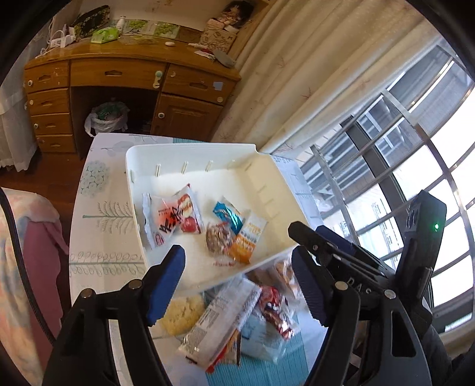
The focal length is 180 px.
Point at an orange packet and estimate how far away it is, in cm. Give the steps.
Pixel: (248, 240)
Opposite edges: (237, 233), (257, 243)
Size in the image = sqrt((257 - 237)^2 + (243 - 233)^2) = 22 px
Real size: about 4.6 cm
Distance = focal length * real size / size in the image = 180 * 4.6 / 22 = 37.6 cm
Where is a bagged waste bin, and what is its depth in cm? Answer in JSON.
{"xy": [107, 119], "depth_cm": 86.1}
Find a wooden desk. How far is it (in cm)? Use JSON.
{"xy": [119, 74], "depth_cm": 52.6}
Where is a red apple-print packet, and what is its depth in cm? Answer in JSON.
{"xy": [175, 216], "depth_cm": 28.0}
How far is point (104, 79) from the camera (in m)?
0.513
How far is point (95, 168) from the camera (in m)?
0.293
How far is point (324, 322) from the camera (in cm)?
6.2
